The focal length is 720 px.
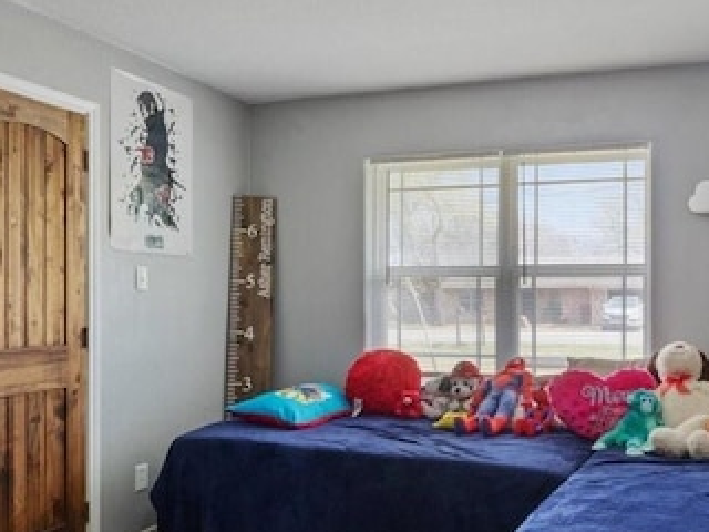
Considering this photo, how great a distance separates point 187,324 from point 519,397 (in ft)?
5.96

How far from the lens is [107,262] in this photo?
357 centimetres

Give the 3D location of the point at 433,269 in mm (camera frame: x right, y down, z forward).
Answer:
(458, 22, 4061)

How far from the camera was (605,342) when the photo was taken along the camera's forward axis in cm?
360

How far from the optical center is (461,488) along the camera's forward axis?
2832 millimetres

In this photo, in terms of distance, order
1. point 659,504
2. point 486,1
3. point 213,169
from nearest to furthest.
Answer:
point 659,504
point 486,1
point 213,169

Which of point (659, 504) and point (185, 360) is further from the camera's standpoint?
point (185, 360)

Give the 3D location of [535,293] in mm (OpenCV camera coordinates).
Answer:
(977, 149, 3783)

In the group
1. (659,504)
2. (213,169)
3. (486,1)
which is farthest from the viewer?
(213,169)

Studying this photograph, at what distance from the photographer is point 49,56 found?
3.34 m

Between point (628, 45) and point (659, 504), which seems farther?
point (628, 45)

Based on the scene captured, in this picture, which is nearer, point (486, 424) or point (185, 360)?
point (486, 424)

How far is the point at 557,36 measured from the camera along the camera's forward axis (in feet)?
10.5

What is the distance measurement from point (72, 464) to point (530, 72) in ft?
9.43

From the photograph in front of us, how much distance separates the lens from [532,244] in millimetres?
3793

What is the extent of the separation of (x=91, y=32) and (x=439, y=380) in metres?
2.29

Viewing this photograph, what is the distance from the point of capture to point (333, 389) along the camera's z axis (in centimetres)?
398

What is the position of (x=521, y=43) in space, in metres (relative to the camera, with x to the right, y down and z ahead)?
(0.78, -1.02, 3.32)

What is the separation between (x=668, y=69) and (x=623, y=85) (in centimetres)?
23

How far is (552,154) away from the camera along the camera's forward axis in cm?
375

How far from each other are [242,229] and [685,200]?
97.8 inches

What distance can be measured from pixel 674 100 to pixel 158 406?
120 inches

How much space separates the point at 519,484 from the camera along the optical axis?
2713 millimetres
